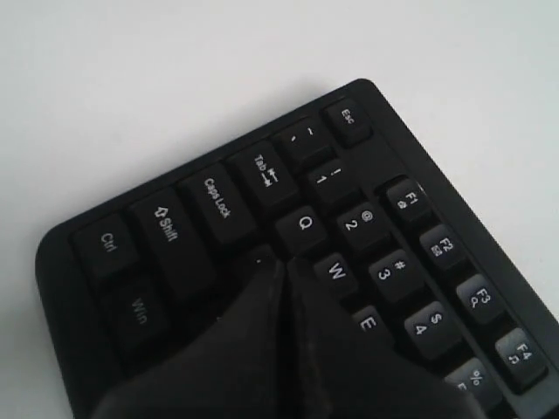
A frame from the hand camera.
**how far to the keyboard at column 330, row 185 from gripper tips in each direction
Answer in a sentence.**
Relative to the jaws and in their own frame, the keyboard is 17 millimetres right, 23 millimetres up and 42 millimetres forward.

